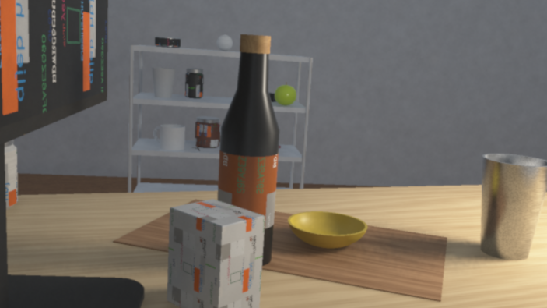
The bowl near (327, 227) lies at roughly 70 centimetres from the camera.
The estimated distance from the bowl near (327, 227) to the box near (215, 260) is 28 centimetres.
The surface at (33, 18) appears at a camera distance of 43 centimetres.
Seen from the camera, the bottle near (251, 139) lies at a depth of 55 centimetres.
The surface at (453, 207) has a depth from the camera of 87 centimetres.
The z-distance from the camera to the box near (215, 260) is 45 centimetres.
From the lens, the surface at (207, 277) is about 46 centimetres away.
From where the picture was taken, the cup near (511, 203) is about 63 centimetres away.
